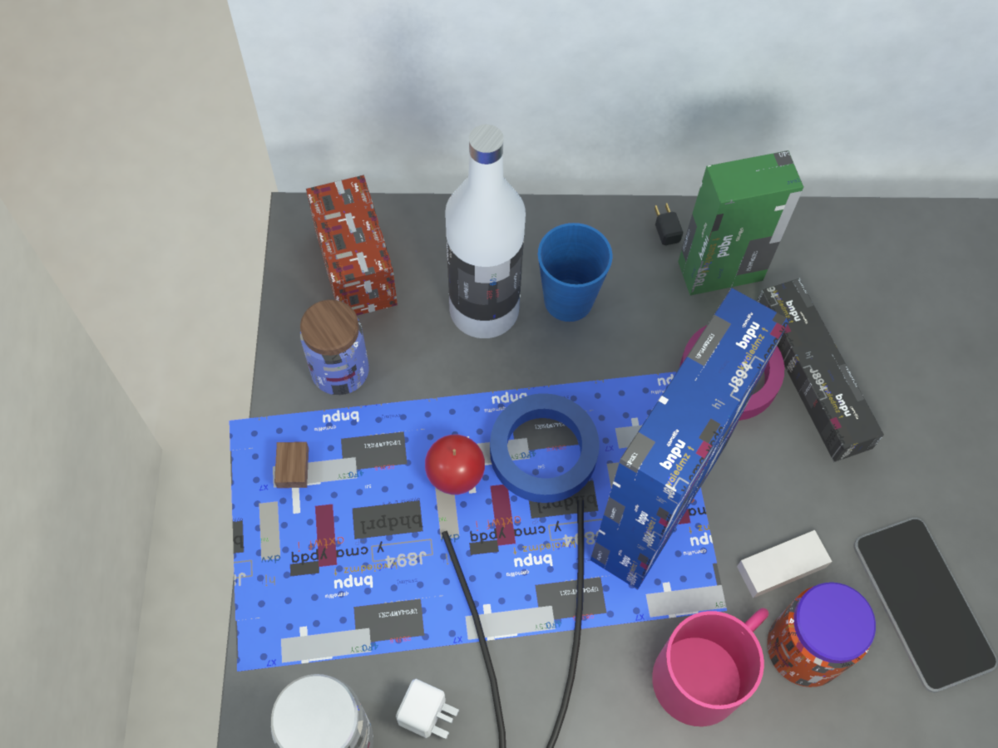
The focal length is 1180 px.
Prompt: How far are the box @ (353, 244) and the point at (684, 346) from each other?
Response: ~36.8 cm

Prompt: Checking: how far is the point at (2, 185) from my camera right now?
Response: ~231.7 cm

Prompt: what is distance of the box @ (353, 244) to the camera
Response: ~122.3 cm

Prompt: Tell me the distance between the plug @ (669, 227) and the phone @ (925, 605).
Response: ~47.6 cm

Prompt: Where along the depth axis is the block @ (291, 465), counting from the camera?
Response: ~118.1 cm

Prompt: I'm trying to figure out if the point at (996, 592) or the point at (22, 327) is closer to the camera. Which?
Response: The point at (996, 592)

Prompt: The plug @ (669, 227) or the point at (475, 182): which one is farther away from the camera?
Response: The plug @ (669, 227)

